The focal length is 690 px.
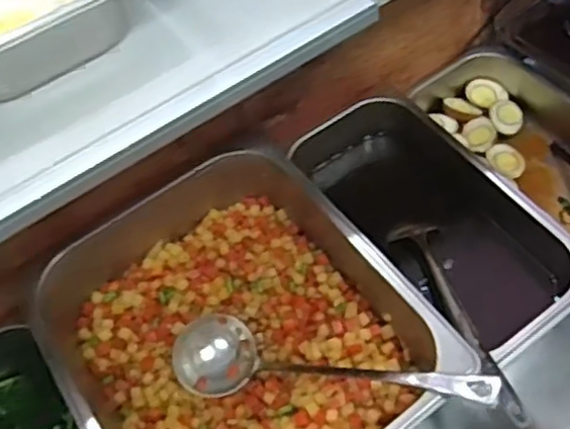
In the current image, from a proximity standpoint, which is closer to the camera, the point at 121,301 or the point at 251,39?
the point at 251,39

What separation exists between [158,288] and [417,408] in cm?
28.4

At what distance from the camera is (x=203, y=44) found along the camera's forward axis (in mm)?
538

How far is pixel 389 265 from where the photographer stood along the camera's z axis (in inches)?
22.86

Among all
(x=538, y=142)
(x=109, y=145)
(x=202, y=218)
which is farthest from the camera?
(x=538, y=142)

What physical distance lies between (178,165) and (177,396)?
212mm

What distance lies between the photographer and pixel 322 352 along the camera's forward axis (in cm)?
62.0

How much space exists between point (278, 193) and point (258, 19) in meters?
0.219

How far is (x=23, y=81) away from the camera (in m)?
0.545

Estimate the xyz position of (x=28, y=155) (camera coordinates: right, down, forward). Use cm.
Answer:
(-18.1, -4.3, 50.8)

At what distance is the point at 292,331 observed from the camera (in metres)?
0.659

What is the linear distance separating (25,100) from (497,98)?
53.5cm

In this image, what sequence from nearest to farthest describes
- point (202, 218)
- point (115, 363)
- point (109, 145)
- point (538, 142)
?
1. point (109, 145)
2. point (115, 363)
3. point (202, 218)
4. point (538, 142)

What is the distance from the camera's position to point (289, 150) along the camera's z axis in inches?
27.94

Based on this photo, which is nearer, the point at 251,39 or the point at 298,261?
the point at 251,39

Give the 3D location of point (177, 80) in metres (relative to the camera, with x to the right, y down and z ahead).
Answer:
(-0.081, -0.101, 0.524)

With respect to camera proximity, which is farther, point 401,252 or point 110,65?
point 401,252

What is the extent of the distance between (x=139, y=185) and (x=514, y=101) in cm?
45.7

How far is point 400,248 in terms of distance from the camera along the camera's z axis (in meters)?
0.707

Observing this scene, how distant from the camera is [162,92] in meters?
0.521

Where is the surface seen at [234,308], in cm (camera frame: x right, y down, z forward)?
(-4.7, 9.0, 68.5)

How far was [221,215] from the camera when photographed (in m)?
0.715

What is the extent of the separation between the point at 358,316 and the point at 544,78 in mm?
369
